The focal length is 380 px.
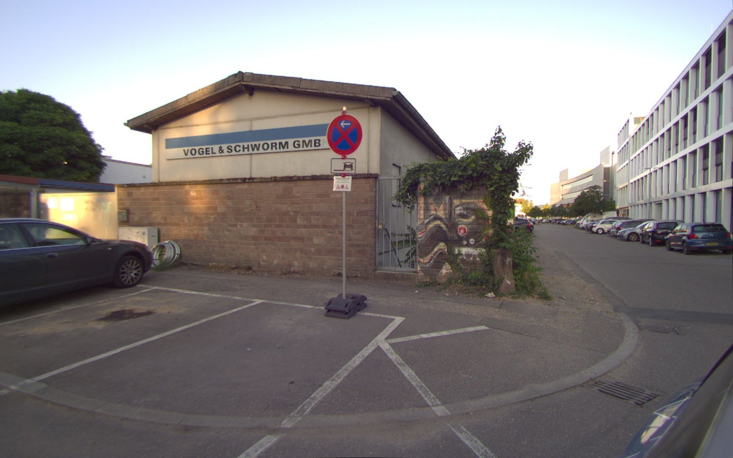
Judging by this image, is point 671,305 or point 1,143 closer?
point 671,305

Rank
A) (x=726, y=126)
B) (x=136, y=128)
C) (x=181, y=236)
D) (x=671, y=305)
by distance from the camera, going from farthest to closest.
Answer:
(x=726, y=126)
(x=136, y=128)
(x=181, y=236)
(x=671, y=305)

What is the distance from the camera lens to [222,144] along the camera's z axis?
33.2 feet

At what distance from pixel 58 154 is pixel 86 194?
25.0ft

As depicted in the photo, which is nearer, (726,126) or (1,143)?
(1,143)

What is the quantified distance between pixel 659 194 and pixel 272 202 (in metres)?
49.9

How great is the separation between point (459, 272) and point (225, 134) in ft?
22.6

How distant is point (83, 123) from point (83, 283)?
17.4 metres

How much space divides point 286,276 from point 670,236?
70.1ft

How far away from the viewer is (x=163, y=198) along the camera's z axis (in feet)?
34.5

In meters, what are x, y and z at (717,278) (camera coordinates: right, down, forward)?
(9.27, 1.36, 9.89)

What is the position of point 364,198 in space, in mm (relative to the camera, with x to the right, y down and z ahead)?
(56, -555, 8331)

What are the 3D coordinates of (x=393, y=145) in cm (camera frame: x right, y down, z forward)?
(79, -189, 942)

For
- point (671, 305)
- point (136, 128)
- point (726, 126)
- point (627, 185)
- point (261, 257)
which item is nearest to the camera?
point (671, 305)

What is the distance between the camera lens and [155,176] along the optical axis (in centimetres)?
1111

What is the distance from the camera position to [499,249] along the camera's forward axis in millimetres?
6859

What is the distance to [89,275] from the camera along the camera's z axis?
22.3 feet

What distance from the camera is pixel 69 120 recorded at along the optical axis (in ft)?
60.5

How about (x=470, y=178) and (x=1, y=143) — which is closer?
(x=470, y=178)

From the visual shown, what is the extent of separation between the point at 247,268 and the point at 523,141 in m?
6.79

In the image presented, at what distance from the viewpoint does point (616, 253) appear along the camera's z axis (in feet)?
53.2

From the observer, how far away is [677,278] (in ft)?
32.8

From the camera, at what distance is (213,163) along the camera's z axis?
10292mm
